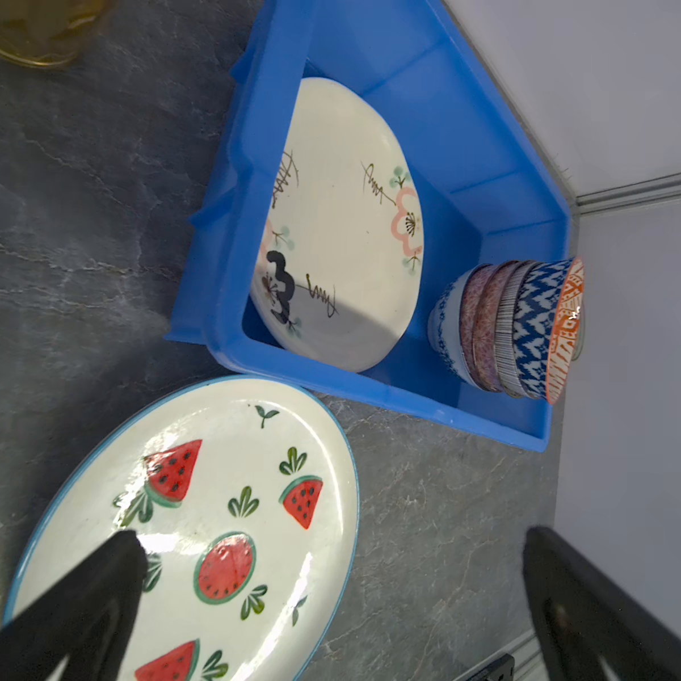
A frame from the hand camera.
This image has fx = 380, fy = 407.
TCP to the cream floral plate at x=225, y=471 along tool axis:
11.1 cm
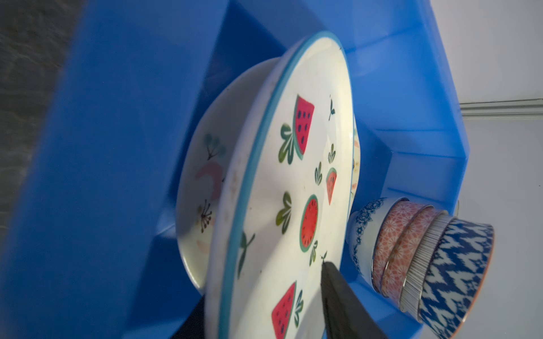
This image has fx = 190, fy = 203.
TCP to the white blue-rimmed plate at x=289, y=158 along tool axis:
2.2 cm
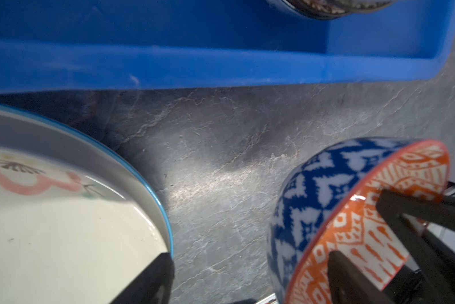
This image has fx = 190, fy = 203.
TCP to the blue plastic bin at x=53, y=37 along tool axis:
7.2 cm
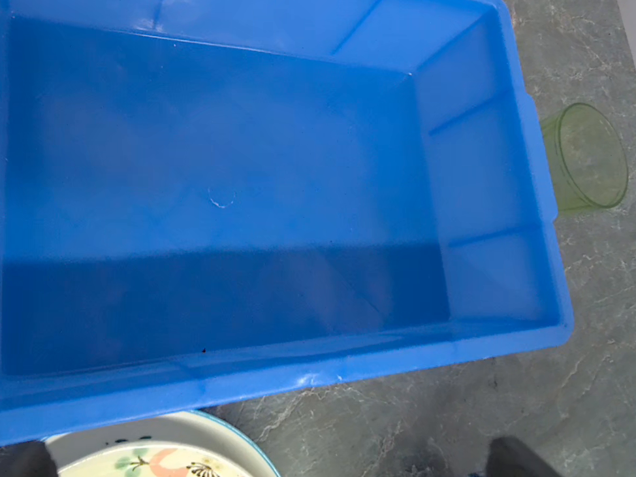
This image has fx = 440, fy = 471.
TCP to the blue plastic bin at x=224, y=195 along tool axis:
23.1 cm
